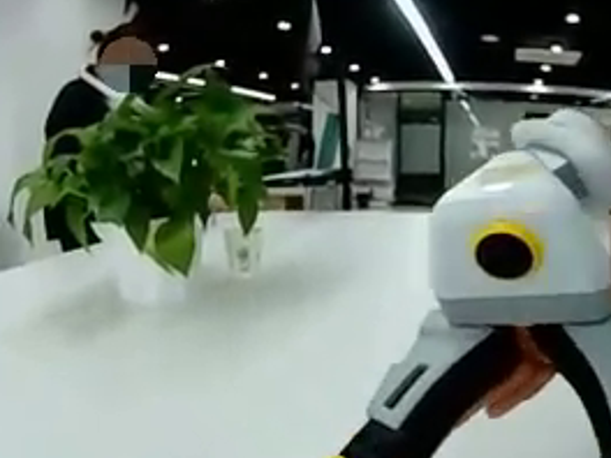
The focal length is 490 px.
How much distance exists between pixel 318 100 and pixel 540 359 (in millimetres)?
1997

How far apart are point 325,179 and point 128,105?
4.600ft

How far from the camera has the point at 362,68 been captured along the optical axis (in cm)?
559.4

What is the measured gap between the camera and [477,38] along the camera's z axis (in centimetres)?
514.0

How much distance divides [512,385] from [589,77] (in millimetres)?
6183

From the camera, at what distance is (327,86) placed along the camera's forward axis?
81.99 inches

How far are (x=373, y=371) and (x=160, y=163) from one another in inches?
13.53

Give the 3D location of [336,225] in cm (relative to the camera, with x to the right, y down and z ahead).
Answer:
(9.4, -1.1, 147.5)

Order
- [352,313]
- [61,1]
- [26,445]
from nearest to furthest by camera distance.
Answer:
[26,445], [352,313], [61,1]

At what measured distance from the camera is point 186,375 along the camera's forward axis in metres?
0.45

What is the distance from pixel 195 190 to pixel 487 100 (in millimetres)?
5392

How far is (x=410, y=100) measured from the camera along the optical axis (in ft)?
18.10

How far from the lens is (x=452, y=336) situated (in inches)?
8.17

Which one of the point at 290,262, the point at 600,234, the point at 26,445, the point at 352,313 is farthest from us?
the point at 290,262

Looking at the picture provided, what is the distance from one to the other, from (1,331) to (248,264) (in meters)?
0.43

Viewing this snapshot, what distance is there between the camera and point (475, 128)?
5324 millimetres

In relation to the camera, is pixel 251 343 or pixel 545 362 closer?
pixel 545 362

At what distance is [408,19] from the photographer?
4.64 m

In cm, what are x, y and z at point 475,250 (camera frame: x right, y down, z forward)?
(6.3, 0.7, 17.3)

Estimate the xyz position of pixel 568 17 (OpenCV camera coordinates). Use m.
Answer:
(2.689, -2.373, 4.341)

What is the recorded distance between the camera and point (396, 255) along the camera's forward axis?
995 millimetres
